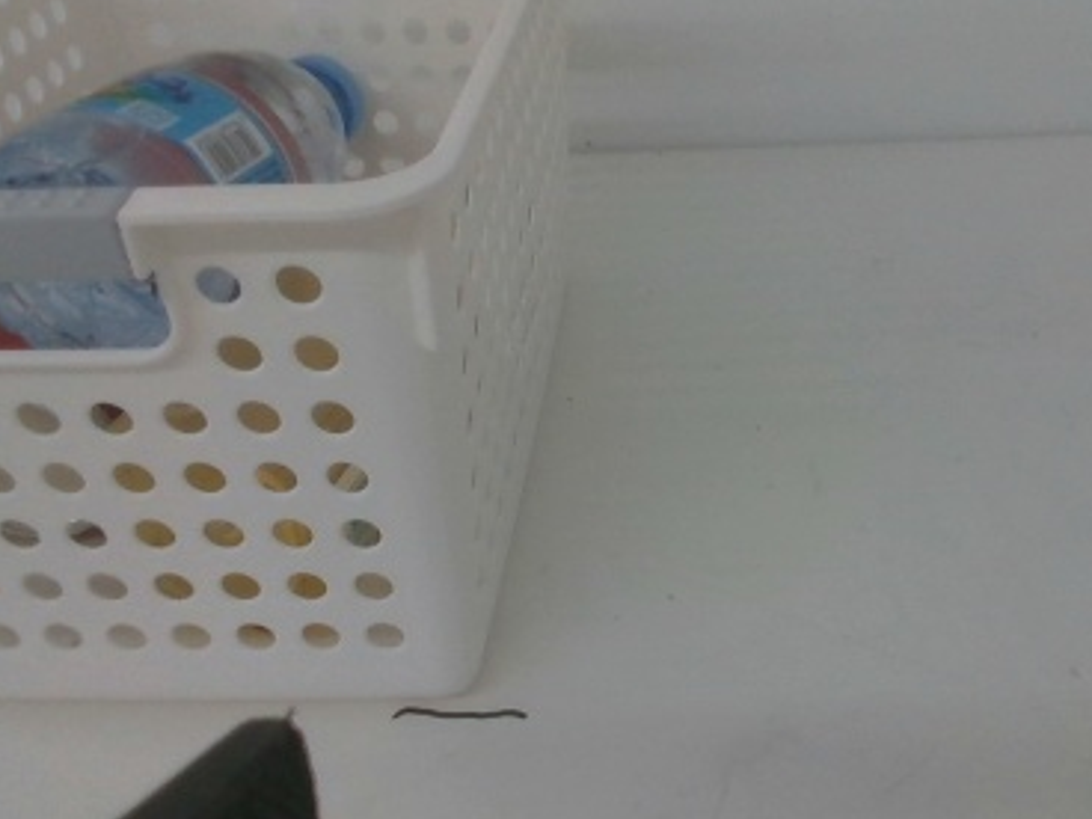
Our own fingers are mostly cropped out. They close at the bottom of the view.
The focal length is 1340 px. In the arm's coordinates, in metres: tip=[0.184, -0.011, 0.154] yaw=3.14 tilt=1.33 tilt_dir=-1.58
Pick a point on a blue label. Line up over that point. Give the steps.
Blue label: pixel (173, 102)
Where the gripper would land: below the image
Gap right in the image ≈ -0.134 m
Gap up in the image ≈ 0.265 m
Image right, in the arm's axes = (cos(yaw), sin(yaw)) = (cos(3.14), sin(3.14)) = (-1.000, 0.002)
Image up, in the arm's axes = (-sin(yaw), cos(yaw)) = (-0.002, -1.000)
Move = gap right × image right + gap up × image up = -0.134 × (-1.000, 0.002) + 0.265 × (-0.002, -1.000) = (0.133, -0.265) m
Goal = tip + move = (0.184, -0.011) + (0.133, -0.265) = (0.317, -0.276) m
Length of the move = √(0.133² + (-0.265)²) = 0.297 m
Lined up already (within 0.02 m)? 0.297 ≥ 0.02, so no
